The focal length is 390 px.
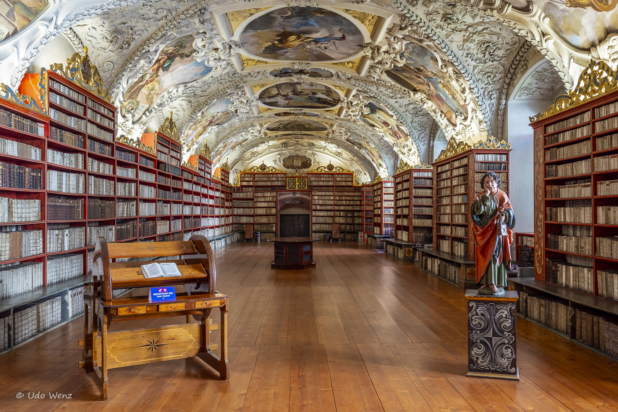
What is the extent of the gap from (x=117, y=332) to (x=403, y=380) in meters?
2.77

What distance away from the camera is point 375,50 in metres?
9.05

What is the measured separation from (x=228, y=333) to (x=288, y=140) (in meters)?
17.2

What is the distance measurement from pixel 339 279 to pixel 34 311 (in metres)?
6.09

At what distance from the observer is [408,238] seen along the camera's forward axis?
1355cm

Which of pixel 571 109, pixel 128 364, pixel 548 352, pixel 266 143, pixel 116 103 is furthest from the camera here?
pixel 266 143

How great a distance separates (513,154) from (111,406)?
859 centimetres

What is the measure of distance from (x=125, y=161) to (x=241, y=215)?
48.9ft

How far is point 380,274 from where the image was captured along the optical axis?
32.8 feet

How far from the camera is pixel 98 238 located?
365 centimetres

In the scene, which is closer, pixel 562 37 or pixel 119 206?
pixel 562 37

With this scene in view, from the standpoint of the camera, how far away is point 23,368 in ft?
12.8

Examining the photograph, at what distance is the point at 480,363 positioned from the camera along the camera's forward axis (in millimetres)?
3752

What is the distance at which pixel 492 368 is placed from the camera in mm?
3730

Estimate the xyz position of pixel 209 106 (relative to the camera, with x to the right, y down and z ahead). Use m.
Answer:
(-3.15, -3.16, 12.35)

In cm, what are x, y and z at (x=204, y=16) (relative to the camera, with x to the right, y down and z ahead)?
(-201, -365, 746)

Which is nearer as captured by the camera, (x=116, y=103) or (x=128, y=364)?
(x=128, y=364)

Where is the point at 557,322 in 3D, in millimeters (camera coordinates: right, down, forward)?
(3327, 1557, 5207)

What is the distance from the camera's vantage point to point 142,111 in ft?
30.2

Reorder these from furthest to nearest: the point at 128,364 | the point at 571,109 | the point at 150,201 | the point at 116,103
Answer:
the point at 150,201 > the point at 116,103 > the point at 571,109 > the point at 128,364

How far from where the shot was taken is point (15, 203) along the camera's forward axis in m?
4.92

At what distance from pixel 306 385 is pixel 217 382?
0.83 m

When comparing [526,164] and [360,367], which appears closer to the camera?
[360,367]
